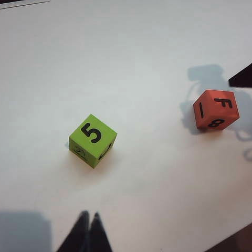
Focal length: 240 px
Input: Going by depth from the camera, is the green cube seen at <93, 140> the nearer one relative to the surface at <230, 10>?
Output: Yes
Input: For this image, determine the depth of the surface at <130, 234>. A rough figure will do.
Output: 0.34 m
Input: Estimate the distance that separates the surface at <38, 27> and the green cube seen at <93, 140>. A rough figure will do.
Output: 0.29 m
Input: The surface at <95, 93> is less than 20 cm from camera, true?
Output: No
